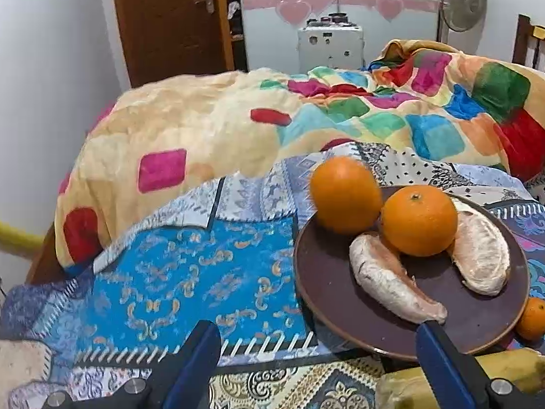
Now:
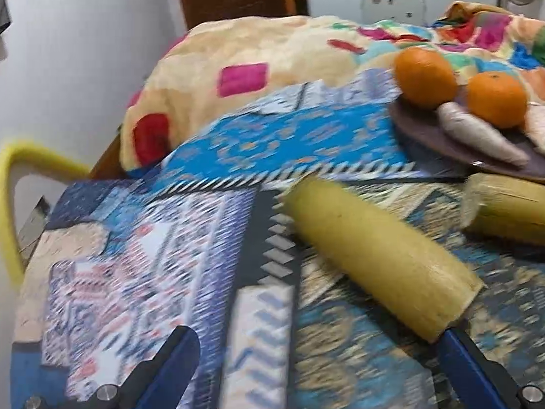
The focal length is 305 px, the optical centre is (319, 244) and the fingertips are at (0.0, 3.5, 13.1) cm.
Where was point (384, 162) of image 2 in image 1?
[282, 335]
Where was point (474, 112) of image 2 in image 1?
[391, 247]
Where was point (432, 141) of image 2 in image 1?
[331, 317]
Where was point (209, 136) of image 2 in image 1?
[121, 277]
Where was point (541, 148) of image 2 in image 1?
[469, 283]
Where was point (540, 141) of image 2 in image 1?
[469, 272]
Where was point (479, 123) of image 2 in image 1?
[391, 281]
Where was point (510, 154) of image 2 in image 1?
[425, 317]
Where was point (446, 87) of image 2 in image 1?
[363, 211]
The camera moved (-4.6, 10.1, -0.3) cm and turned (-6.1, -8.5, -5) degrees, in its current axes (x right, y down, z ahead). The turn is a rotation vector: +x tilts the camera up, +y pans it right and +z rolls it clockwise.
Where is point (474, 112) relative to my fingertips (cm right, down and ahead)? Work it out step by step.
In image 1: (391, 247)
Lens distortion: too large to triangulate
Estimated depth ≈ 22.9 cm
Right of the camera ≈ 13.9 cm
Down from the camera ≈ -11.8 cm
From the fingertips = (right, down, depth) - fingertips = (13.9, -11.8, 22.9) - (0.0, 3.5, 13.1) = (13.9, -15.3, 9.8) cm
If I closed now, would that point be between the fingertips? no
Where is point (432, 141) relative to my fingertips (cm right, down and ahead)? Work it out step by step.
In image 1: (331, 317)
Lens distortion: too large to triangulate
Estimated depth ≈ 21.3 cm
Right of the camera ≈ 8.7 cm
Down from the camera ≈ -7.9 cm
From the fingertips = (right, down, depth) - fingertips = (8.7, -7.9, 21.3) - (0.0, 3.5, 13.1) = (8.7, -11.4, 8.2) cm
If I closed now, would that point be between the fingertips? no
